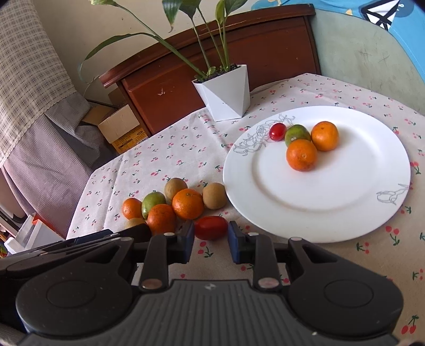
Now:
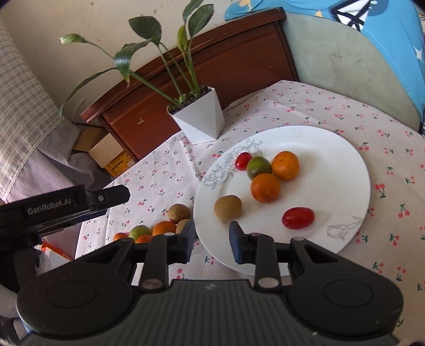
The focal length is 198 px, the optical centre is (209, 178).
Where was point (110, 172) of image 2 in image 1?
[117, 149]
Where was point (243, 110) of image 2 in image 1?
[269, 95]
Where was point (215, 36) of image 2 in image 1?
[248, 19]
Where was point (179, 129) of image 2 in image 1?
[202, 105]
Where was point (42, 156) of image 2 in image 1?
[48, 122]
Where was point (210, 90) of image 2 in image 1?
[239, 66]
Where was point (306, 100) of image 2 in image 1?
[333, 90]
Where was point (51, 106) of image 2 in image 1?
[65, 75]
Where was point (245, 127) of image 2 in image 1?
[273, 108]
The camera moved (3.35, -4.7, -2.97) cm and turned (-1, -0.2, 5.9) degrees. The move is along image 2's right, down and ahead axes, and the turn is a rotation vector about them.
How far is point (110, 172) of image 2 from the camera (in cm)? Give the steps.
In image 1: (117, 149)
Lens distortion: too large to triangulate
Depth: about 58.3 cm
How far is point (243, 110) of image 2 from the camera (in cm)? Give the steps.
In image 1: (269, 95)
Lens distortion: too large to triangulate
Depth: about 39.4 cm
